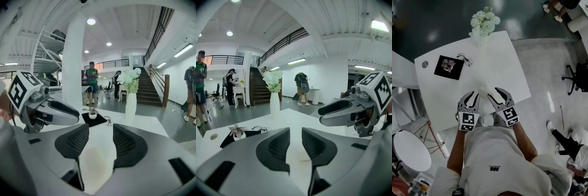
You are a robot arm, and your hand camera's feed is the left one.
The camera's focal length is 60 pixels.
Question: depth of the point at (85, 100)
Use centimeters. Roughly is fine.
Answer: The depth of the point at (85, 100) is 217 centimeters.

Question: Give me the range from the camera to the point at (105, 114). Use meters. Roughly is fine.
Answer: The point at (105, 114) lies at roughly 0.50 meters from the camera.

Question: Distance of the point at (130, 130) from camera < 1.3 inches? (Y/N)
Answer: N

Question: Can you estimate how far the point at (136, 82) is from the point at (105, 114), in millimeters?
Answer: The point at (136, 82) lies at a distance from the point at (105, 114) of about 361 millimeters.

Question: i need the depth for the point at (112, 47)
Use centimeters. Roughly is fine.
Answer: Relative to the camera, the point at (112, 47) sits at a depth of 452 centimeters.

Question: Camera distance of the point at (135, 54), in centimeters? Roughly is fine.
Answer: From the lens, the point at (135, 54) is about 402 centimeters away.

